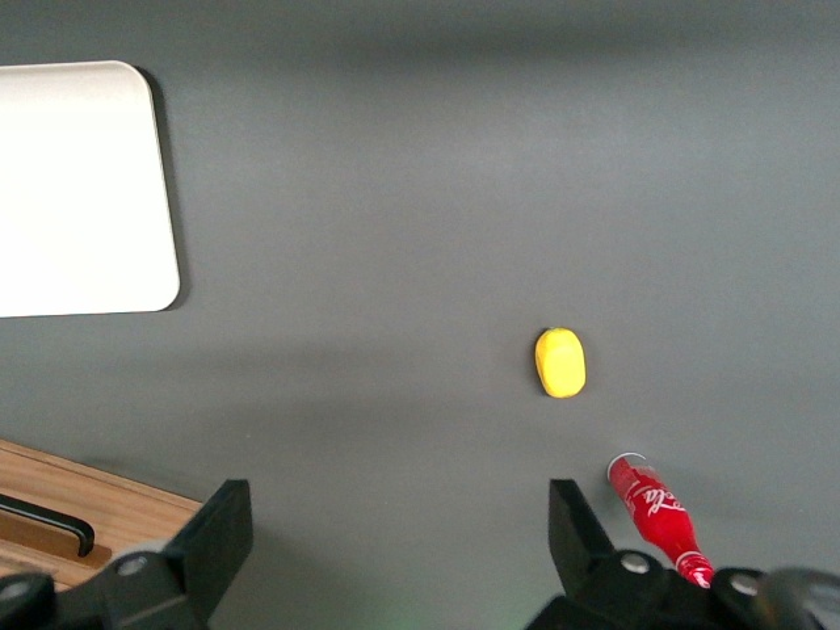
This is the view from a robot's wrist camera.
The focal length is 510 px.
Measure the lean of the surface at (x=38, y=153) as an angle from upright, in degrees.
90
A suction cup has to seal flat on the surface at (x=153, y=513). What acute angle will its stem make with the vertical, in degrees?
81
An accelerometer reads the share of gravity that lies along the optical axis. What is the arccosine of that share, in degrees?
12
